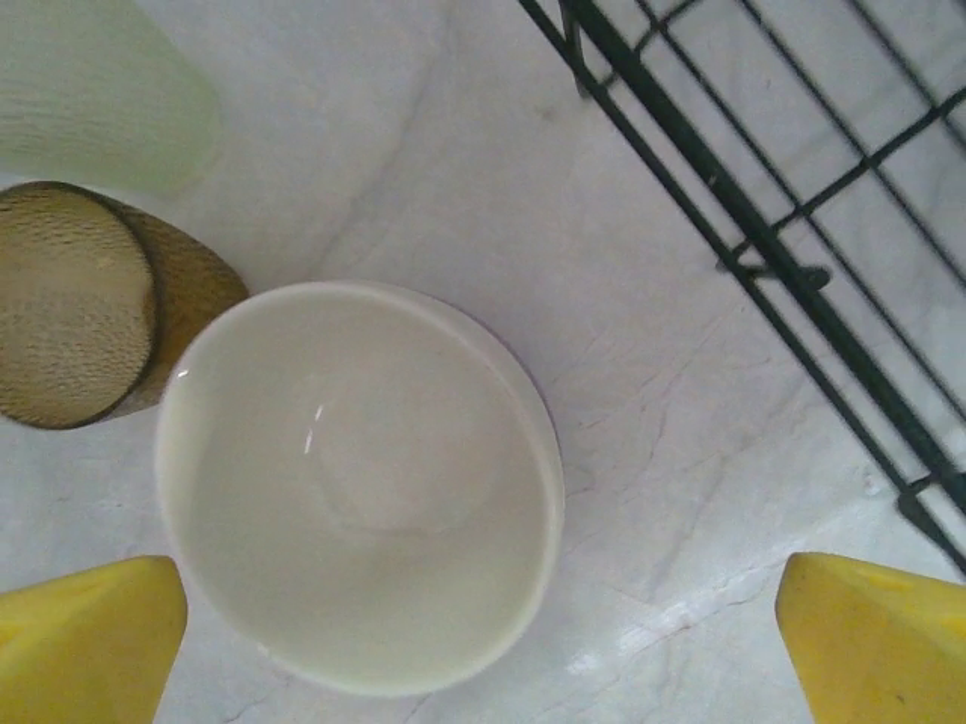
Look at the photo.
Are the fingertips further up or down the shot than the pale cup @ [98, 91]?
The fingertips are further down in the shot.
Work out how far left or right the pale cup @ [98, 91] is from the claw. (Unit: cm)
About 11.1cm to the left.
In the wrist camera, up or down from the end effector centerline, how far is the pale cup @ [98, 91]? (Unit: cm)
Shift 6.9cm up to line up.
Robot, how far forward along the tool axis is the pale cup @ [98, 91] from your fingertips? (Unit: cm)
12.3cm from the fingertips.
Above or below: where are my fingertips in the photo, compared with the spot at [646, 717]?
The fingertips appear above the spot at [646, 717] in the photo.
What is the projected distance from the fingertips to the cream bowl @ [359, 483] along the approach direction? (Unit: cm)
13.2cm.
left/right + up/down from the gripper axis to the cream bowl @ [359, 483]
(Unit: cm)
It's 4.8cm to the left and 8.0cm down.
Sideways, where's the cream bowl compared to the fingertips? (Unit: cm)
For the cream bowl: 4.8cm to the left.
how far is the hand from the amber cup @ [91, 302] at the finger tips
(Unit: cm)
It measures 20.6cm.
